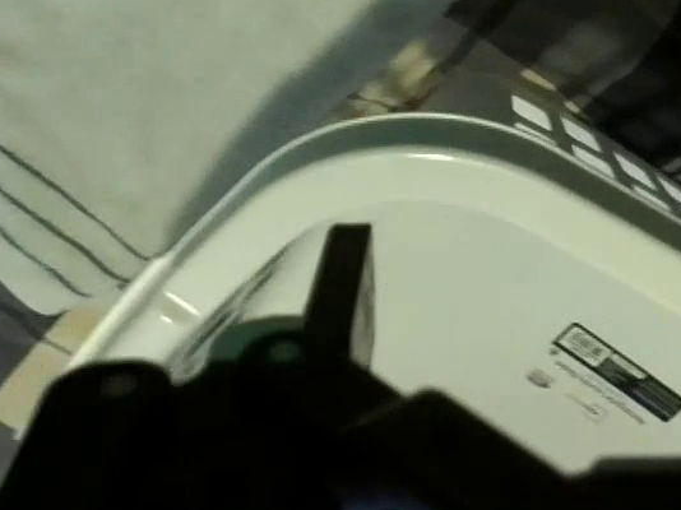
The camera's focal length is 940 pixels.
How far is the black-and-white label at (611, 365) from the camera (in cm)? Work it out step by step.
Physical span ≈ 10.2 cm
Edge pixels: (561, 331), (679, 412)
Span in the image = √((679 − 561)² + (412 − 331)²) = 143 px
Depth = focal length × physical span ÷ span in the image = 940 × 10.2 ÷ 143 = 67.0 cm
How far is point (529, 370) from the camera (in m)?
0.638
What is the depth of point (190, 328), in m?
0.348
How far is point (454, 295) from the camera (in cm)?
61.7
